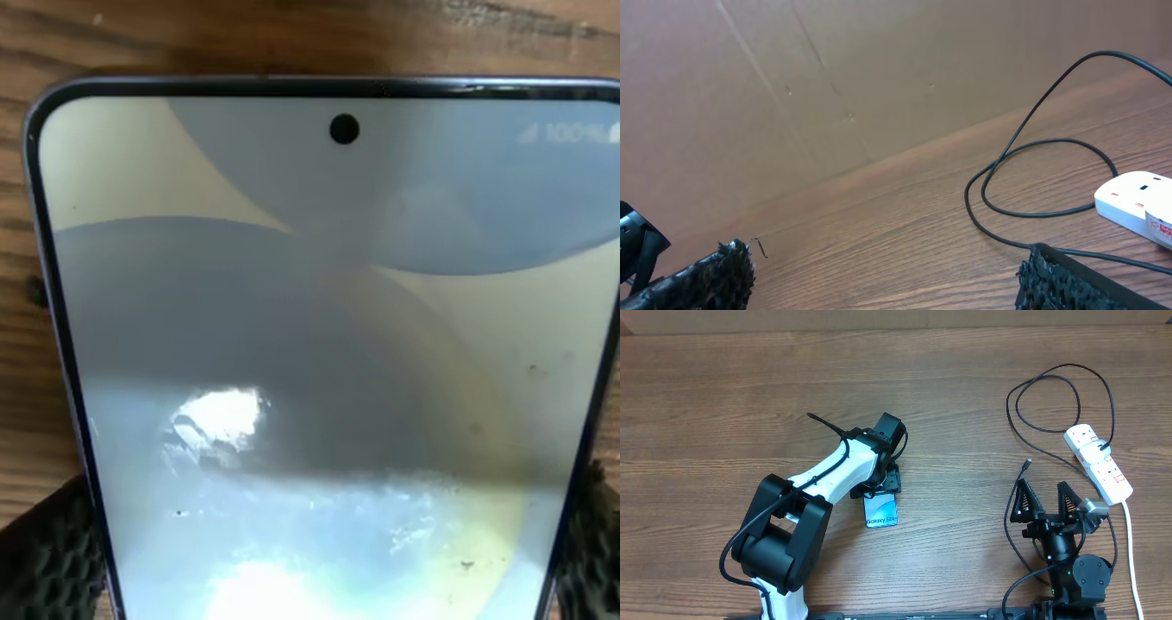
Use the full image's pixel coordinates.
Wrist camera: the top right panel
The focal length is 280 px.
Q: how much left or right till im lined up with the socket at pixel [1138, 200]
A: 230 millimetres right
Q: Along the gripper's forward direction, how far do the fingertips have left to the socket at pixel [1138, 200]?
A: ~149 millimetres
